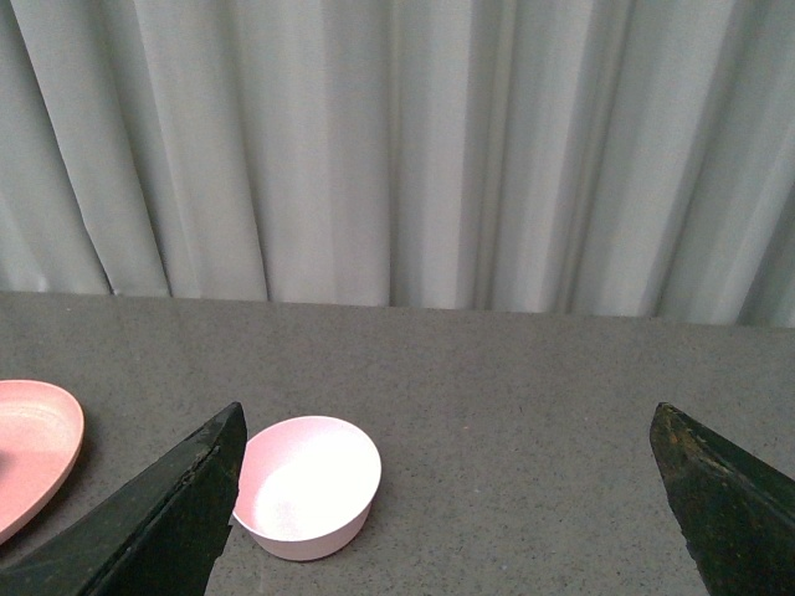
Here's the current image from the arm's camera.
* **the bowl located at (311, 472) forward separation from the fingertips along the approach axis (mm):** 233
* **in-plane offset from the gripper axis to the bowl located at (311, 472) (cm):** left 9 and down 28
